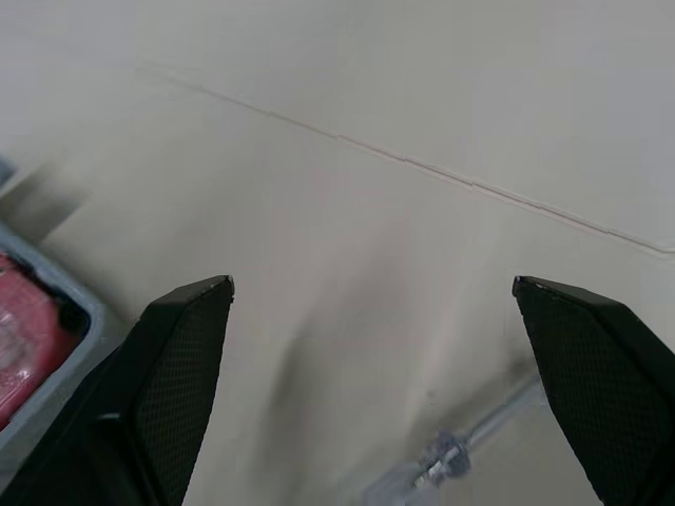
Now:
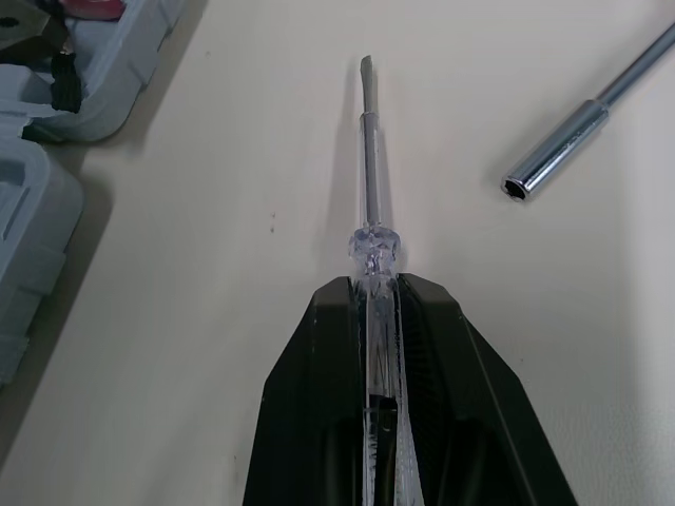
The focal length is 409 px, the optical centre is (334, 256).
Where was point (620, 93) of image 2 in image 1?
out of view
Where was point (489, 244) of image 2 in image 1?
out of view
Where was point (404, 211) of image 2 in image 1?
out of view
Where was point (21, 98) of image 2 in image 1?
out of view
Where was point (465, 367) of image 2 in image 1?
on the gripper
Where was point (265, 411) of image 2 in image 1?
on the gripper
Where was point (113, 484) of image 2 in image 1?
out of view
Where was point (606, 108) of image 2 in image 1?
out of view
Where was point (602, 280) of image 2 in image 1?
out of view
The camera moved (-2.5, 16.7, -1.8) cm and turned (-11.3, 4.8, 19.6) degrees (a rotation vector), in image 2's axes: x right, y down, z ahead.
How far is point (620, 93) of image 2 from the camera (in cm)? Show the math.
In image 1: out of view, so can't triangulate
Estimated depth: about 10.9 cm
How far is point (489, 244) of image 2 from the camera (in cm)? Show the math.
In image 1: out of view, so can't triangulate
Estimated depth: about 10.4 cm
